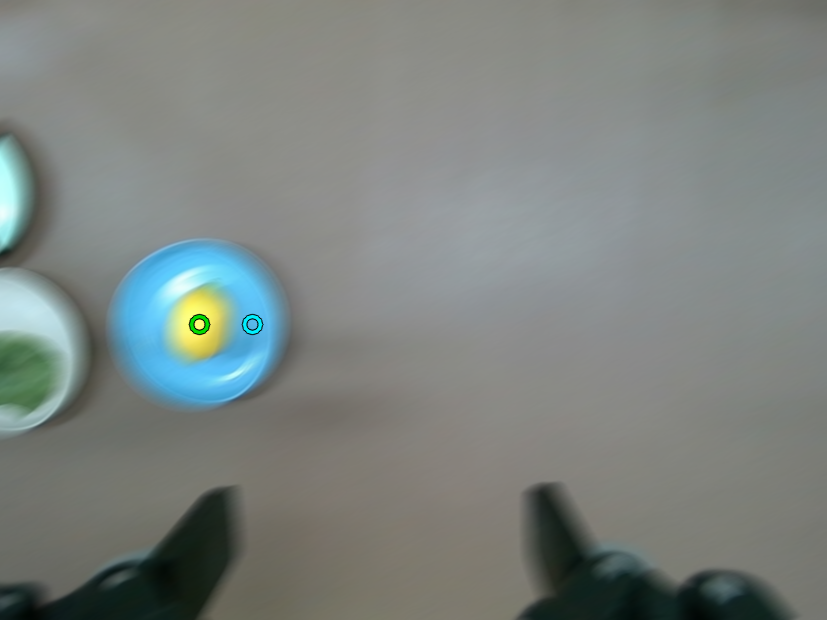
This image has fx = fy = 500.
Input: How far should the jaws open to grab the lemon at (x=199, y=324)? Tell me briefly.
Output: About 7.9cm across.
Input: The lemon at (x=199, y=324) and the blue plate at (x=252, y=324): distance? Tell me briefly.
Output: About 7.0cm, straight-line.
